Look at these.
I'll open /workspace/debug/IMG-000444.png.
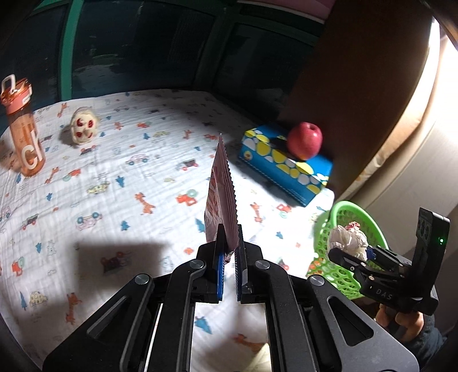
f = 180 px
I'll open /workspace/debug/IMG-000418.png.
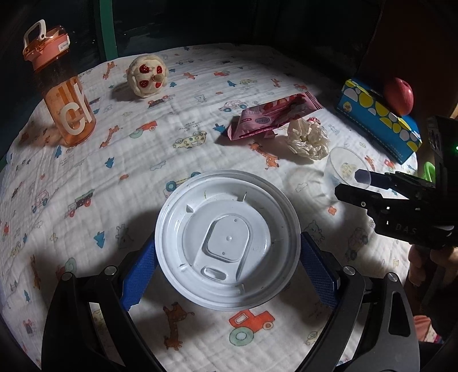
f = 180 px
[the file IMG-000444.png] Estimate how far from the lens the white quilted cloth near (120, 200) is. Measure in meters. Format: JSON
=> {"estimate_m": 0.267}
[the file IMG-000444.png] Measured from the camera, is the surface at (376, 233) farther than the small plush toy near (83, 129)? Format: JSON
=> {"estimate": true}
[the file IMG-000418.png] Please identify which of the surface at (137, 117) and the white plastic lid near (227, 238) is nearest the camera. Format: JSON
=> {"estimate": "white plastic lid near (227, 238)"}
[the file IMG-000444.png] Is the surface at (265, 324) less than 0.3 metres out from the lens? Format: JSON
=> {"estimate": true}
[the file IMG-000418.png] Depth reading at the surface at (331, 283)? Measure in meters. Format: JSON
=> {"estimate_m": 0.063}
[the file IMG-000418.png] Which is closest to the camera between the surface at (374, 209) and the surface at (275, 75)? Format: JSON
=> {"estimate": "surface at (374, 209)"}
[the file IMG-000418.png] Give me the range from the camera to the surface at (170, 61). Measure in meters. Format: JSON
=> {"estimate_m": 0.398}
